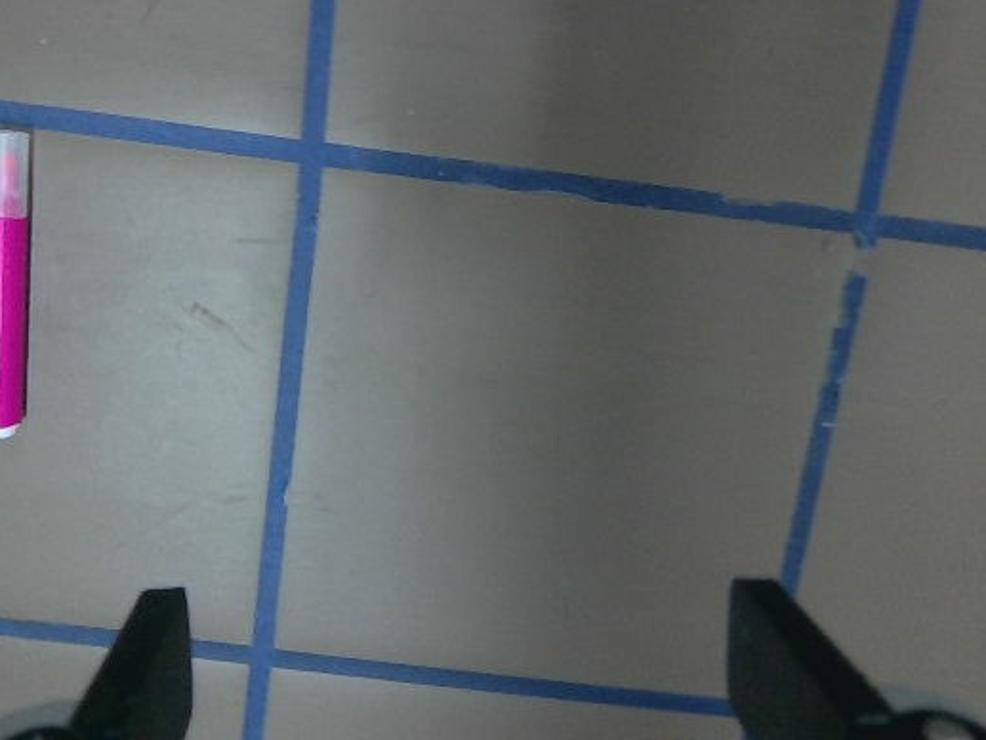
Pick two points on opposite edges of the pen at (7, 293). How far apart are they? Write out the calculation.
Physical size ≈ 13.6 cm
Opposite edges: (4, 437), (11, 130)
Apparent size = √((11 - 4)² + (437 - 130)²) = 307 px
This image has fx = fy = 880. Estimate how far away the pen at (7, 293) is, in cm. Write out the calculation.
Depth = focal length × physical size / apparent size = 880 × 13.6 / 307 = 39.0 cm
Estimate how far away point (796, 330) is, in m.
0.394
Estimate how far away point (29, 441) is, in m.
0.404
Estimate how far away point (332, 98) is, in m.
0.373
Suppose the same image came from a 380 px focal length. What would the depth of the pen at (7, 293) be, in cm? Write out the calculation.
Depth = focal length × physical size / apparent size = 380 × 13.6 / 307 = 16.8 cm
